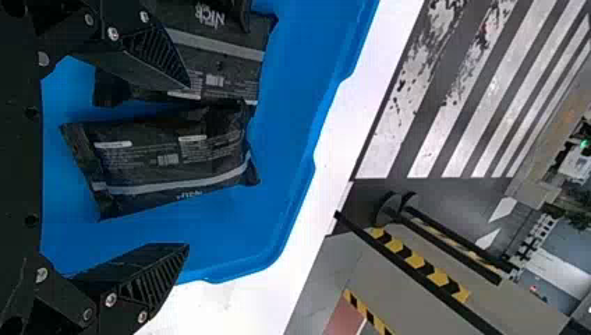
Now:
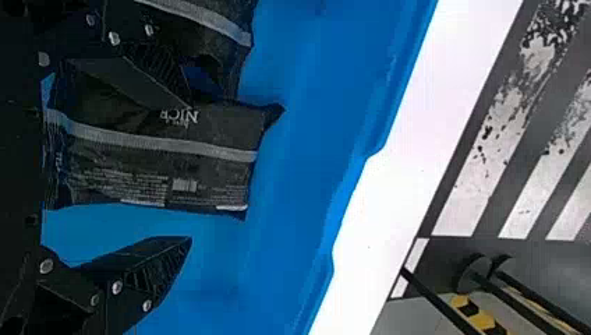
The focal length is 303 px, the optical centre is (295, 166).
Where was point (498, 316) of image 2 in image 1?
[406, 240]
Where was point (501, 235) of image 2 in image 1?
[409, 175]
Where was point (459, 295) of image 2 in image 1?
[376, 228]
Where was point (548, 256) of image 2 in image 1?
[442, 190]
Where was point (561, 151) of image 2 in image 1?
[454, 102]
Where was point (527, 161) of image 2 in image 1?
[430, 111]
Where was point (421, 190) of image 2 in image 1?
[364, 119]
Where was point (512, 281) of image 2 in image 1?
[417, 213]
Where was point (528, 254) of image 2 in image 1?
[428, 190]
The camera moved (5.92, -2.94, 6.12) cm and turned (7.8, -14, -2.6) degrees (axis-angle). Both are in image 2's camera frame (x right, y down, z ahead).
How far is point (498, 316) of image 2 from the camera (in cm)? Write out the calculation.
Same point in image 1: (406, 240)
Lens distortion: small
With the camera's turn undone = (406, 240) rotated by (-7.8, 14, 2.6) degrees = (503, 307)
Shift in y = 307 - 316 = -9 px, too small to triangulate
Estimated depth ~ 198.8 cm
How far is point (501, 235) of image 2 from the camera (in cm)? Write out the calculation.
Same point in image 1: (409, 175)
Lens distortion: small
With the camera's turn undone = (409, 175) rotated by (-7.8, 14, 2.6) degrees = (505, 229)
Shift in y = 229 - 235 = -6 px, too small to triangulate
Estimated depth ~ 208.7 cm
